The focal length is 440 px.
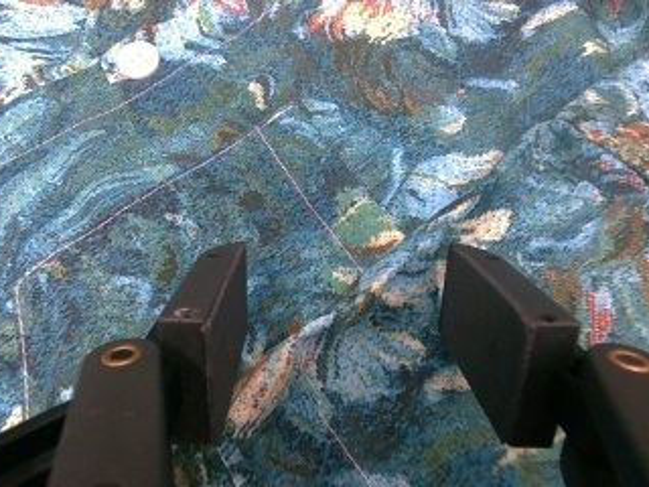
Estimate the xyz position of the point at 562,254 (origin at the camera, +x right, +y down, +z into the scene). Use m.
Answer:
(0.063, 0.003, 0.120)

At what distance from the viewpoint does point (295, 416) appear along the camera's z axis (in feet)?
0.340

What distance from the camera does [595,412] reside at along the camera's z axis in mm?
60

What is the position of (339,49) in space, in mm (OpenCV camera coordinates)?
(5, -62, 141)

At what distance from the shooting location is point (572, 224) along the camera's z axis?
0.403 feet

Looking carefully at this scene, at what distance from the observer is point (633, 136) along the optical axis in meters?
0.131

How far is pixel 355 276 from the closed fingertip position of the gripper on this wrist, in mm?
7

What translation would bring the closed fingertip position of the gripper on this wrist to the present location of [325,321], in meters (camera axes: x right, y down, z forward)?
(-0.003, 0.013, -0.002)

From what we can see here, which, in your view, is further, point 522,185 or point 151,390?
point 522,185

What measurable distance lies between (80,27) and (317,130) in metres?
0.089

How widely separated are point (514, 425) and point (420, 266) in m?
0.042

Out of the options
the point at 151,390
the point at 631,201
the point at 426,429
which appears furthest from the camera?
the point at 631,201

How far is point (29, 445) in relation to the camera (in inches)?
2.33

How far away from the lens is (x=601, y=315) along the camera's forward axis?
114 mm

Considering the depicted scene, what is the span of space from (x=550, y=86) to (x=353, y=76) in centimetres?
6.1

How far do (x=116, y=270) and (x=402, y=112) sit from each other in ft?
0.306

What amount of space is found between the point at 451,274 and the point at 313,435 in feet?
0.160

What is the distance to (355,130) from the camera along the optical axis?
13.2 centimetres

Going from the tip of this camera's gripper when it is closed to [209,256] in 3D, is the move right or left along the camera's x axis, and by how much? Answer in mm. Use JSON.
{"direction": "left", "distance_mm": 27}

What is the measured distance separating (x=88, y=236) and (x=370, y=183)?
79 millimetres

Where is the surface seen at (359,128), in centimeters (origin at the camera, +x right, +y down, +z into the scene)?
(1.0, -3.4, 13.2)

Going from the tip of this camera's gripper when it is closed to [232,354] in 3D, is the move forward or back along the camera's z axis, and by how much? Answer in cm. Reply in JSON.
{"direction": "back", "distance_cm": 3.0}

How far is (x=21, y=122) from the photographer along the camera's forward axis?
127mm

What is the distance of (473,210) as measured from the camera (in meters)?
0.125

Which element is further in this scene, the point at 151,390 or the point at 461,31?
the point at 461,31

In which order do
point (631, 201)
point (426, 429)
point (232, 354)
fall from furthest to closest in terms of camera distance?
point (631, 201), point (426, 429), point (232, 354)

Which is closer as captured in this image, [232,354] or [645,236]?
[232,354]
